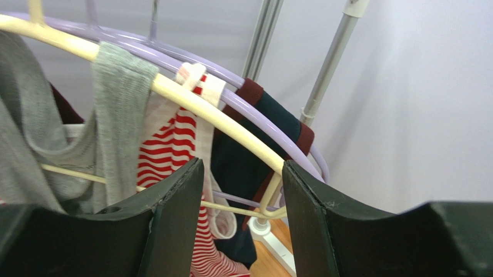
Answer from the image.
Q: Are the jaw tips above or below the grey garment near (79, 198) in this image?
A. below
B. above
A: B
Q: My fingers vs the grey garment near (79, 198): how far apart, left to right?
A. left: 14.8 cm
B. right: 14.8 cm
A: A
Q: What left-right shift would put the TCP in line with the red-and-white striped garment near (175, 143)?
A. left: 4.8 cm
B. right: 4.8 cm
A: A
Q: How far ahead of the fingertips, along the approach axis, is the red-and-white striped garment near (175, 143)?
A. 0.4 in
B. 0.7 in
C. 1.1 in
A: C
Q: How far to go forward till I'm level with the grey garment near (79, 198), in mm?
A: 17 mm
